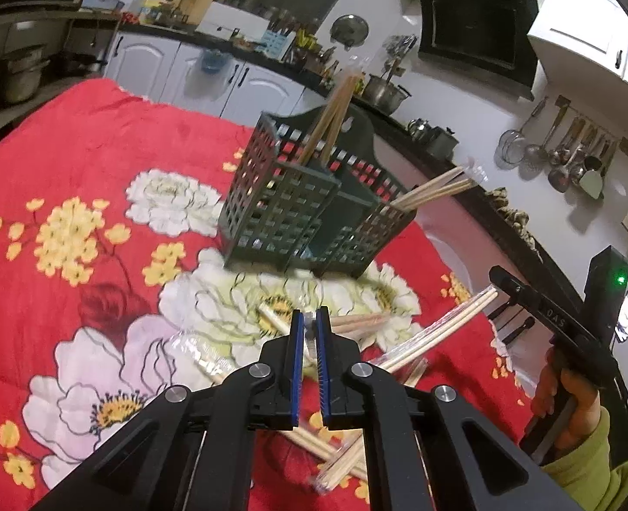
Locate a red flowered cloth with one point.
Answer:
[88, 123]

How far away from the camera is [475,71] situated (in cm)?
96.0

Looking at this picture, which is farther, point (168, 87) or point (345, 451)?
point (168, 87)

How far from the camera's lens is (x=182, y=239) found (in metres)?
0.216

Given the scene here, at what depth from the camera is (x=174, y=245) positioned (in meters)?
0.208

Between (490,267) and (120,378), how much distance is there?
604 mm

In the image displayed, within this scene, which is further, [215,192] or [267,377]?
[215,192]

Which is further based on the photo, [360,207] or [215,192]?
[215,192]

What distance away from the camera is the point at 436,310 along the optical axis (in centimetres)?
36.6

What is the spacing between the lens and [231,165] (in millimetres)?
348

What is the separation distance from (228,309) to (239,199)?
0.319ft

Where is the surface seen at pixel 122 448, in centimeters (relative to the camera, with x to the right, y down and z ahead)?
(-4.7, 4.8, 4.0)

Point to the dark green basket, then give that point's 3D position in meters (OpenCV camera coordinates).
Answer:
[305, 213], at (-0.007, -0.036, 0.229)

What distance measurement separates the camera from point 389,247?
1.398 ft

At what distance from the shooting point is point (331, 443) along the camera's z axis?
5.93 inches

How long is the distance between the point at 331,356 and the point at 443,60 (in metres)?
1.761

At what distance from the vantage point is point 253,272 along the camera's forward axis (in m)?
0.236

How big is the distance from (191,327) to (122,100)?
1.556 feet

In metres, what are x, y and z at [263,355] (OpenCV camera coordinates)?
(-0.017, 0.034, 0.086)
